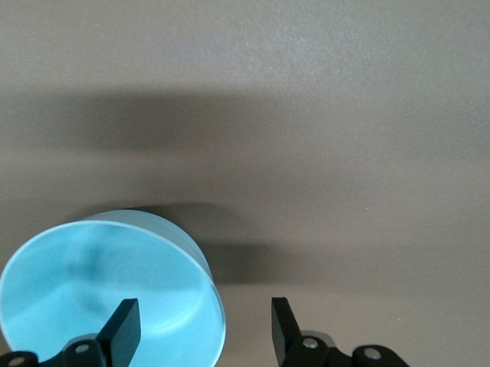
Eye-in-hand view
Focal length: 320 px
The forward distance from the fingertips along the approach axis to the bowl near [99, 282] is 4.9cm.
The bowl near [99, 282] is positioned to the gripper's left.
